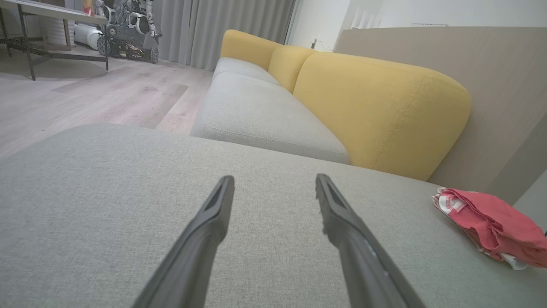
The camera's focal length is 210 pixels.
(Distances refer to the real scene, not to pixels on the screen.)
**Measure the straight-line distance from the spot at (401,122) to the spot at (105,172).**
~765 millimeters.

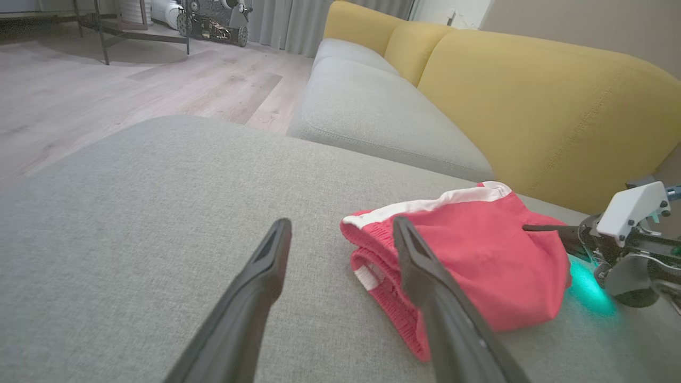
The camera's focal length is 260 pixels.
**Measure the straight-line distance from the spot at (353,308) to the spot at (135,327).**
~147 millimeters.

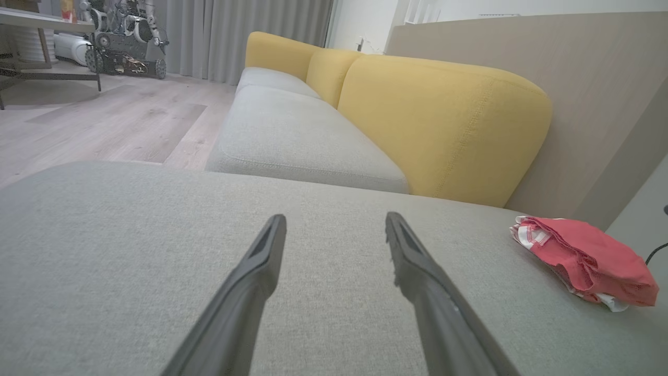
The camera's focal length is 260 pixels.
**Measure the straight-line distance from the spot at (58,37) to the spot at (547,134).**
~3833 millimeters.

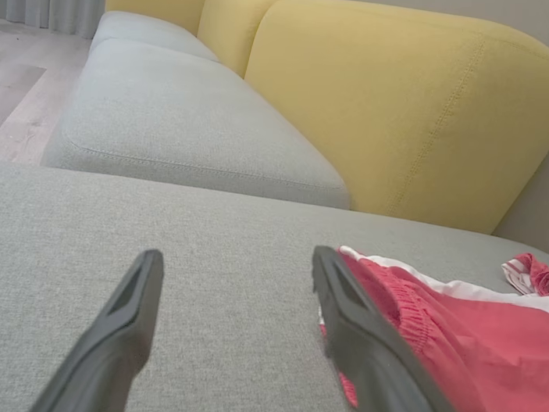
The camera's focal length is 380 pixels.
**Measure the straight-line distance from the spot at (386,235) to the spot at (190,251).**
~271 millimeters.

